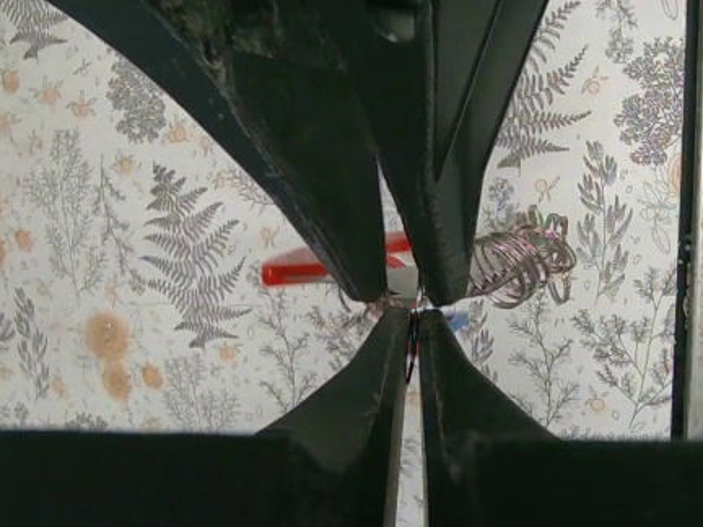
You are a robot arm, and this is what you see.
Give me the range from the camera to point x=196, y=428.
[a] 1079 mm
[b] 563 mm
b
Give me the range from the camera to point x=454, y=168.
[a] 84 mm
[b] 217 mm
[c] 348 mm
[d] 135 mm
d
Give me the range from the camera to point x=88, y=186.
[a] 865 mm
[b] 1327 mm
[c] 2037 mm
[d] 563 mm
d
